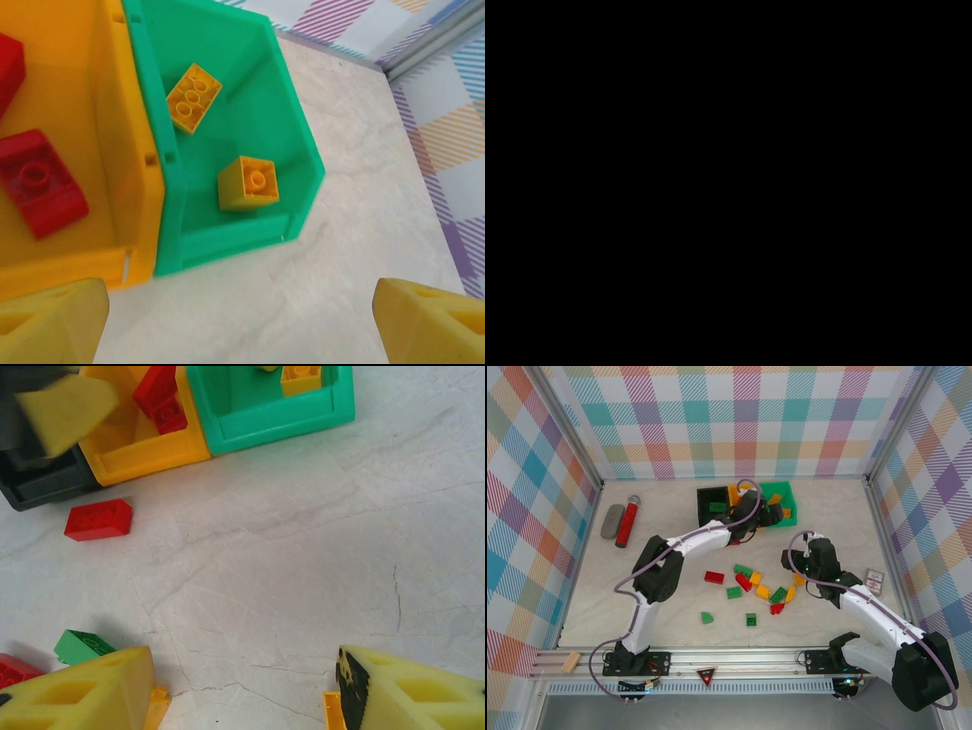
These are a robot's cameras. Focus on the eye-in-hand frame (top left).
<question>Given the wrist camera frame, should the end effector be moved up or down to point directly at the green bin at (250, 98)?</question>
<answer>up</answer>
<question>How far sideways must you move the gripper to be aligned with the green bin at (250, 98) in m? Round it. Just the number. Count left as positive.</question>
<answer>-0.01</answer>
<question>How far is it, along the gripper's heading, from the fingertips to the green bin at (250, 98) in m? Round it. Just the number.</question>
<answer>0.20</answer>
